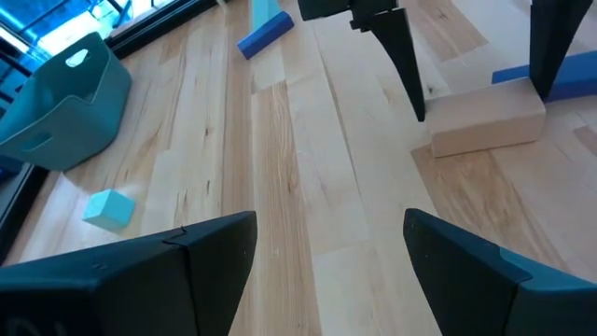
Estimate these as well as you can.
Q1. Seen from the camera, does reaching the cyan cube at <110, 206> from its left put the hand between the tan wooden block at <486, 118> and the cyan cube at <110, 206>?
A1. no

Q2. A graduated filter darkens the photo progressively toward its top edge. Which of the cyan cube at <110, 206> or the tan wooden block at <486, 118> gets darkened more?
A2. the tan wooden block

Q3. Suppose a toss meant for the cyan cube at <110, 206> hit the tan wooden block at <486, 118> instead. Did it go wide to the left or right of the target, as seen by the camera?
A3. right

